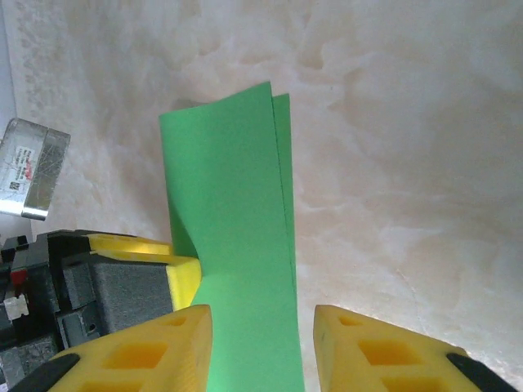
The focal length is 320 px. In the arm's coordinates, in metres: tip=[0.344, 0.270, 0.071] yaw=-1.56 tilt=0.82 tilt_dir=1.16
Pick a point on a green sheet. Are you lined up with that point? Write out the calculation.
Green sheet: at (227, 162)
Where the gripper would land if it went straight down: (361, 267)
Offset right in the image ~ -0.083 m
Offset up in the image ~ 0.043 m
Image right, in the arm's axes = (cos(yaw), sin(yaw)) = (cos(-1.56), sin(-1.56)) = (0.011, -1.000)
Image up, in the arm's axes = (-sin(yaw), cos(yaw)) = (1.000, 0.011)
Move = offset right * image right + offset up * image up = -0.083 * (0.011, -1.000) + 0.043 * (1.000, 0.011) = (0.042, 0.083) m
New position = tip + move = (0.344, 0.270) + (0.042, 0.083) = (0.386, 0.353) m
Distance to move = sqrt(0.042**2 + 0.083**2) = 0.093 m
Lined up (within 0.02 m)? 0.093 >= 0.02, so no
